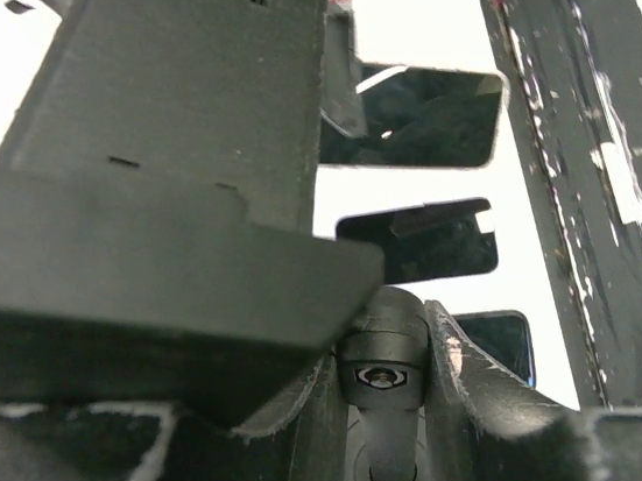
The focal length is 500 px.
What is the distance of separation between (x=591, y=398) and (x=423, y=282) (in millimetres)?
168

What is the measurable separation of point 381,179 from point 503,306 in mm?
163

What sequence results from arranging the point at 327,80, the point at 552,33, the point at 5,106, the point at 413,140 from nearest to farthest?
the point at 327,80 → the point at 413,140 → the point at 552,33 → the point at 5,106

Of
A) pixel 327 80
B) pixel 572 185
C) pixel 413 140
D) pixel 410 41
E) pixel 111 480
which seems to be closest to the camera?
pixel 111 480

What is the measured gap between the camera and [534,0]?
17.67 inches

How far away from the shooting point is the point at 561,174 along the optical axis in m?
0.416

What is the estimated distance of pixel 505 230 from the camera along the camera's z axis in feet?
1.398

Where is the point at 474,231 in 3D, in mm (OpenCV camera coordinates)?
(136, -8, 430)

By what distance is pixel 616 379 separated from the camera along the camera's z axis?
37.3cm

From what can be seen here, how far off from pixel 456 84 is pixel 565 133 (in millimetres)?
131

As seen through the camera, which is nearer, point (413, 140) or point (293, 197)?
point (293, 197)

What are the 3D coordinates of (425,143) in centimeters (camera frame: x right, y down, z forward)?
(7.6, -7.0, 35.9)

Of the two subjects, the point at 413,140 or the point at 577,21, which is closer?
the point at 413,140

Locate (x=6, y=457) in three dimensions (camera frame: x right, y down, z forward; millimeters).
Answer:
(-20, 14, 36)

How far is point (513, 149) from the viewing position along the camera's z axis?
43.6cm

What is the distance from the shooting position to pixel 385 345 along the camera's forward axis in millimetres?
106

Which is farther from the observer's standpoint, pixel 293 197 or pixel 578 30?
pixel 578 30

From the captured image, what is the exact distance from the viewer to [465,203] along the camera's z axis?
1.432 feet

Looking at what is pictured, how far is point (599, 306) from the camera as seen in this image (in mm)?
387

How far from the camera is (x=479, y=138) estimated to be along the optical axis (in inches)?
14.24

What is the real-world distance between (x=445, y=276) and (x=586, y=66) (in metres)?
0.226

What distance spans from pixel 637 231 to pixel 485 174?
0.137m

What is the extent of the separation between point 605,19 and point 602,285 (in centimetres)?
24.0
